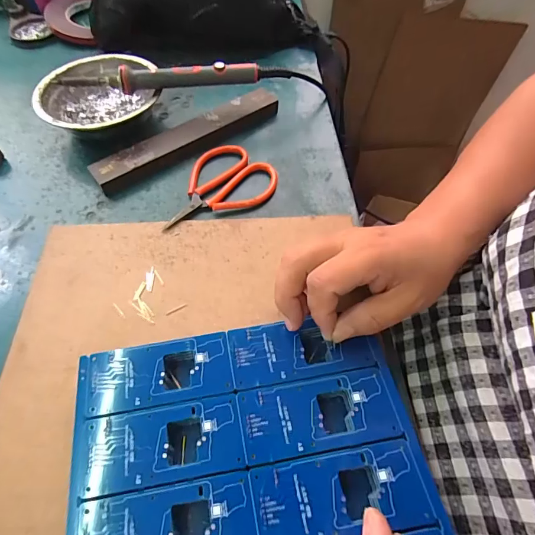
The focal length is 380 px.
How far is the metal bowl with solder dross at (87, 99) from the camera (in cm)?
41.1
